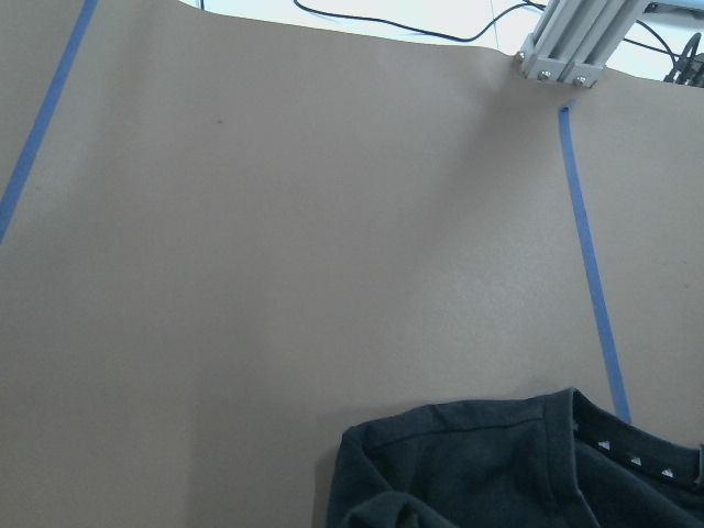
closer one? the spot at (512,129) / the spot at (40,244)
the spot at (40,244)
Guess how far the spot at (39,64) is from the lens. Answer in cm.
about 38.1 centimetres
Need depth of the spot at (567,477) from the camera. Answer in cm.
about 28.8 centimetres
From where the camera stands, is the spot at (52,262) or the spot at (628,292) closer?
the spot at (52,262)
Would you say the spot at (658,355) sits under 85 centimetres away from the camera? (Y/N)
Y
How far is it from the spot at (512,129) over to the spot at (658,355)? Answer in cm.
about 20.3 centimetres
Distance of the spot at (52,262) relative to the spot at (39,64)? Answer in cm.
about 17.1 centimetres
